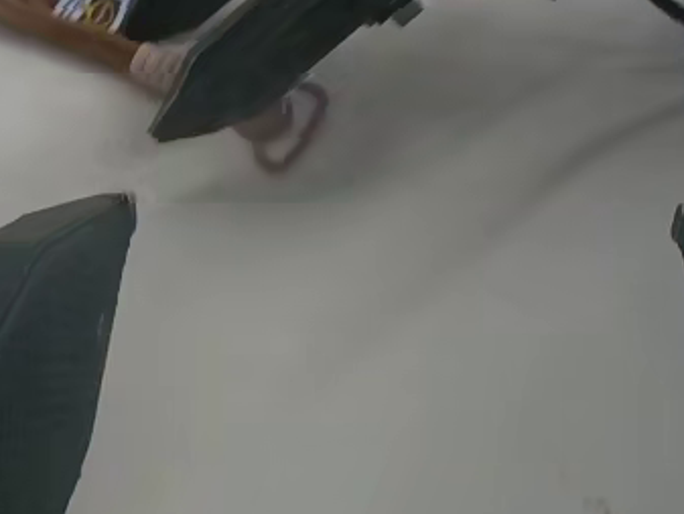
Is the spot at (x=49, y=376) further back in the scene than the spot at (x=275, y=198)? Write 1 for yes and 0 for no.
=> 0
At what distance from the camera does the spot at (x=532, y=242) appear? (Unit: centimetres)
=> roughly 26.4 cm
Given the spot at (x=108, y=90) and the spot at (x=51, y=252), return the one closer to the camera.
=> the spot at (x=51, y=252)
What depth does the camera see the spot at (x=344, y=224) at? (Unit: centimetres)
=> roughly 25.9 cm
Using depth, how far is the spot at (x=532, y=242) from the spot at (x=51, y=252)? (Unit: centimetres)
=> roughly 20.8 cm
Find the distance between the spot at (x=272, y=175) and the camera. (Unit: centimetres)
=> roughly 26.5 cm
